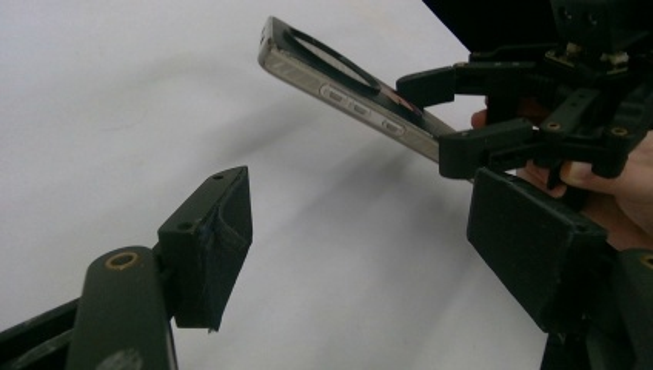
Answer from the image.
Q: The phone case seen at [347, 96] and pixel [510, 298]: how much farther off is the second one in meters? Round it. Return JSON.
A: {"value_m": 0.12}
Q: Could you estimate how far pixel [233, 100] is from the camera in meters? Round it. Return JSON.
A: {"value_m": 0.23}
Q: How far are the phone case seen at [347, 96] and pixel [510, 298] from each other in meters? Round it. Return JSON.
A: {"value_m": 0.23}
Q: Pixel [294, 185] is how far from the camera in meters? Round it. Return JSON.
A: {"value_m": 0.23}
